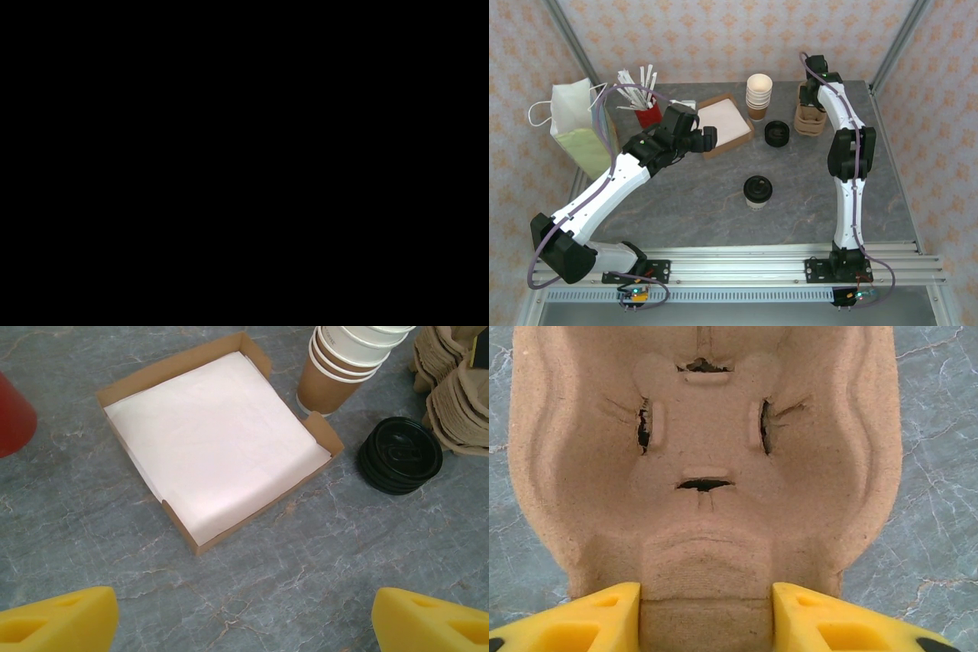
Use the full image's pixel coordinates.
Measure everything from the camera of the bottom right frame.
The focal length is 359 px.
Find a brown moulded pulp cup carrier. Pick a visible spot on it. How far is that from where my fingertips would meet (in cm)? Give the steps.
Where the fingertips would meet: at (708, 598), depth ≈ 9.3 cm
Brown moulded pulp cup carrier: at (704, 431), depth ≈ 13.8 cm
Forward = object depth − fingertip depth = 13.8 − 9.3 = 4.5 cm
Right of the fingertips ≈ -0.2 cm
Down from the fingertips ≈ -4.8 cm
Straight-line distance = √(forward² + right² + down²) = √(4.5² + (-0.2)² + (-4.8)²) = 6.6 cm
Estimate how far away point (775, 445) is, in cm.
13.5
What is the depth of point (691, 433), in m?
0.14
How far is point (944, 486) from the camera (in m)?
0.20
